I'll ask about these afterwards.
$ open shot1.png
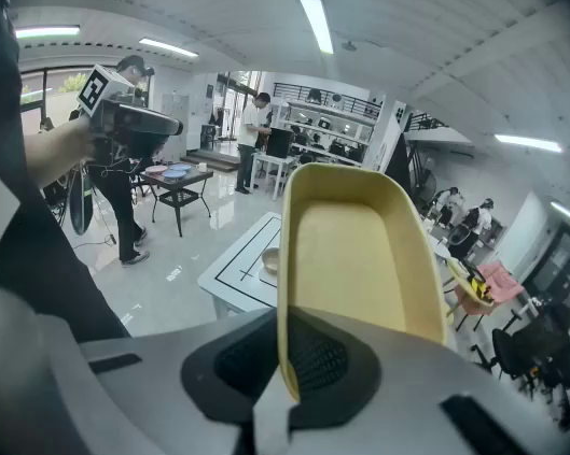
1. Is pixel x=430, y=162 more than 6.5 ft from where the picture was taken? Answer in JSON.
{"result": true}
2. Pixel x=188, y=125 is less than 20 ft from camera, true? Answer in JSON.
{"result": true}
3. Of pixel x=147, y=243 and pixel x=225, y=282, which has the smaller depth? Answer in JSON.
{"result": "pixel x=225, y=282"}
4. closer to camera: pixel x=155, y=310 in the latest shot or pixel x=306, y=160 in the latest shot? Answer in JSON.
{"result": "pixel x=155, y=310 in the latest shot"}
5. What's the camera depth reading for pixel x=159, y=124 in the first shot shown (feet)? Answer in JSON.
{"result_ft": 0.6}
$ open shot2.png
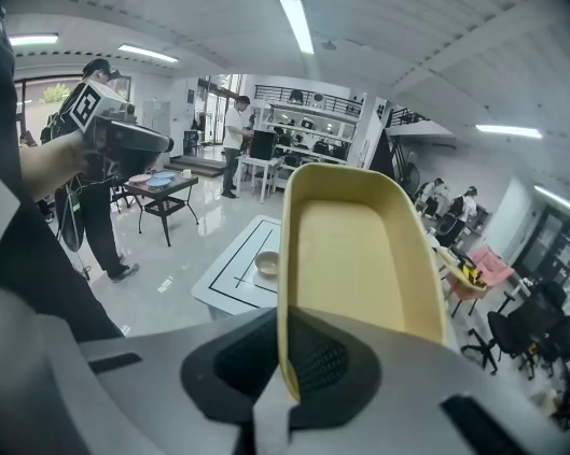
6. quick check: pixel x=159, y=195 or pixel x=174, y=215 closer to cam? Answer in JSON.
{"result": "pixel x=159, y=195"}
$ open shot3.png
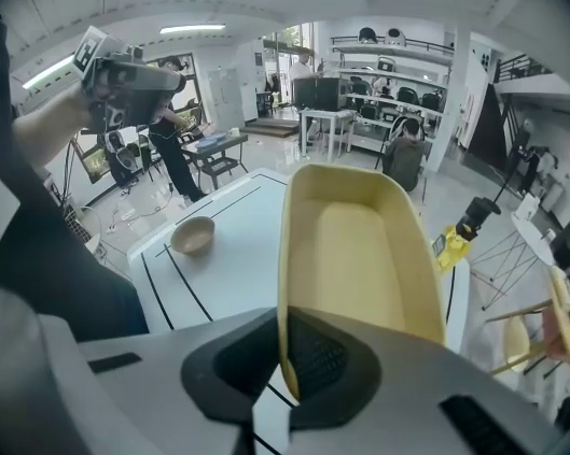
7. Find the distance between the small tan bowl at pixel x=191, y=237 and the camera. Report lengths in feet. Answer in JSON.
{"result_ft": 1.3}
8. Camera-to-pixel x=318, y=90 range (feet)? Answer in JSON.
{"result_ft": 6.2}
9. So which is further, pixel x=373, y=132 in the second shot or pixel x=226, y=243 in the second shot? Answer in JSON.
{"result": "pixel x=373, y=132 in the second shot"}
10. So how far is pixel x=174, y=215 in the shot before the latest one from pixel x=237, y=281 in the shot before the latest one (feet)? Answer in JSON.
{"result_ft": 7.3}
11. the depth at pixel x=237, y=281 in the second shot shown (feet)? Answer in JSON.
{"result_ft": 1.7}
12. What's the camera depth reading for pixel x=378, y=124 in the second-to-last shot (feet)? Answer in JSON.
{"result_ft": 14.0}
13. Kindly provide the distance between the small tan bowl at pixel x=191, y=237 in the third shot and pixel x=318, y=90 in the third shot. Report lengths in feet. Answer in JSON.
{"result_ft": 8.4}
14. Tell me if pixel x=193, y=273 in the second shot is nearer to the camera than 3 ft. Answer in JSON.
{"result": false}
